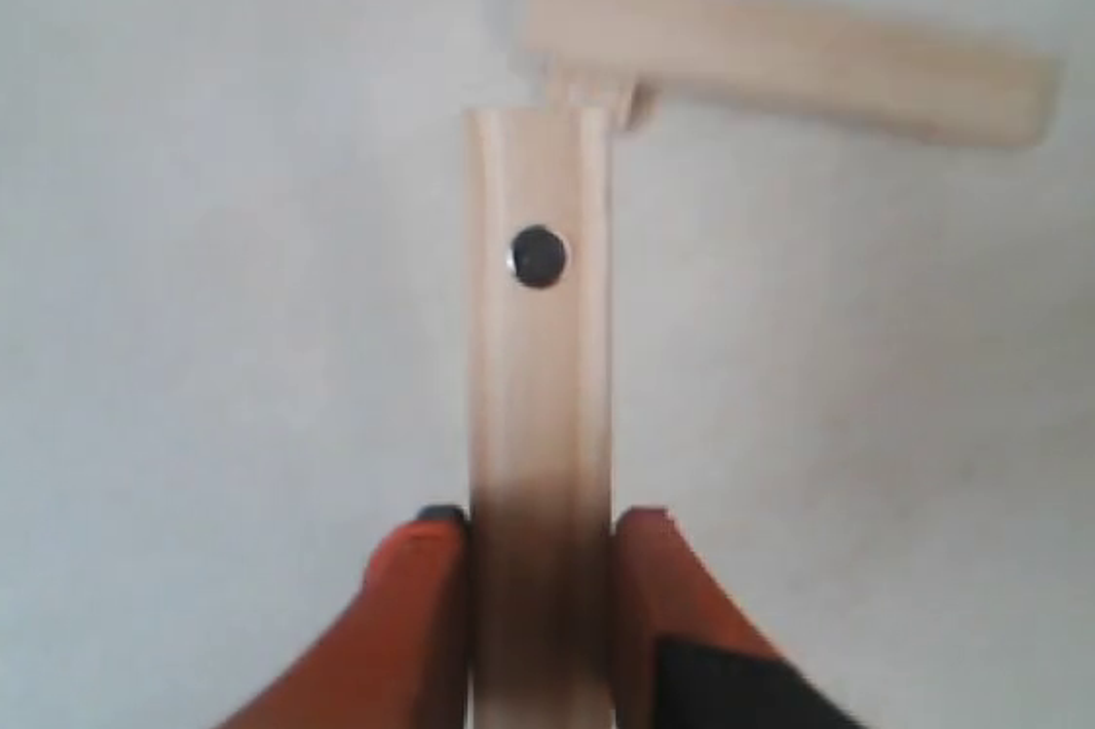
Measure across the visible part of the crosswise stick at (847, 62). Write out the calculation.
True size ~ 10.1 cm
Endpoints: (529, 4), (1054, 101)
Size in the image = sqrt((1054 - 529)**2 + (101 - 4)**2) = 534 px
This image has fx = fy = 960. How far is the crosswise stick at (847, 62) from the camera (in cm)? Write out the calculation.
Depth = focal length * true size / size in the image = 960 * 10.1 / 534 = 18.2 cm
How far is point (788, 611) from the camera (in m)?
0.19
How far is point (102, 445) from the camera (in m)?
0.18
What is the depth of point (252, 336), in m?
0.18
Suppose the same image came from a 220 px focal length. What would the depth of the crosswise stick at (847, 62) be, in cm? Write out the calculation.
Depth = focal length * true size / size in the image = 220 * 10.1 / 534 = 4.2 cm
